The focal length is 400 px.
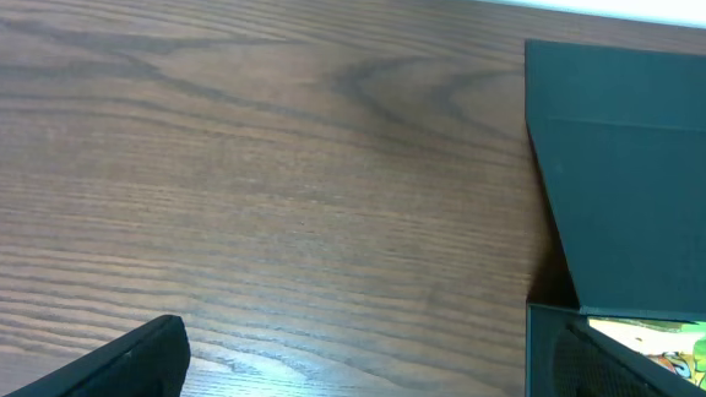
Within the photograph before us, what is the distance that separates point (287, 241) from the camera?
33.7 centimetres

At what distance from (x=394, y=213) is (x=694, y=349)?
10.36 inches

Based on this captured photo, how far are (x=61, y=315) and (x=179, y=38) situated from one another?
0.255m

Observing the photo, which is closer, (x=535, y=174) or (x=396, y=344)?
(x=396, y=344)

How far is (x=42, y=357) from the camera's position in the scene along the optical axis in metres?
0.320

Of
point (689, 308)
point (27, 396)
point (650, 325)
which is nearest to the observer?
point (27, 396)

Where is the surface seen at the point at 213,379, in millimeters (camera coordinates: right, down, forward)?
(-110, 143, 318)

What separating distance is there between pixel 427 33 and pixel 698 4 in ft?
0.856

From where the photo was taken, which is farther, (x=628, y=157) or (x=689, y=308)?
(x=628, y=157)

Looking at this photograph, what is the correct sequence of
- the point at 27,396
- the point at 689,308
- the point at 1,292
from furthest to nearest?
1. the point at 1,292
2. the point at 689,308
3. the point at 27,396

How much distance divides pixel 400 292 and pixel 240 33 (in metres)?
0.273

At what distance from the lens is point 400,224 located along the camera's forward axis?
1.115 feet

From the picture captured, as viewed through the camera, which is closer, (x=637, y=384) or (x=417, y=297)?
(x=637, y=384)

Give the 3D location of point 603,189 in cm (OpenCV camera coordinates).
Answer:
(20.2, -0.7, 31.0)

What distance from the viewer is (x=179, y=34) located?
1.206 ft

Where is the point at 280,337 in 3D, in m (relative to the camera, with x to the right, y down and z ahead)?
(-0.058, 0.112, 0.324)

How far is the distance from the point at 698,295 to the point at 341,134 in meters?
0.286

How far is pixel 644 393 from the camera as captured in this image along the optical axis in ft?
0.206

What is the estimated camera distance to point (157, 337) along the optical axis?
0.279 ft

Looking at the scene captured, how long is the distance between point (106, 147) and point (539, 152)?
1.223ft

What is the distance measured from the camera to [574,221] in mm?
290

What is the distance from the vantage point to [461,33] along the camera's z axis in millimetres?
371

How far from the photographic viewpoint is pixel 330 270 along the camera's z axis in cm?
33.3
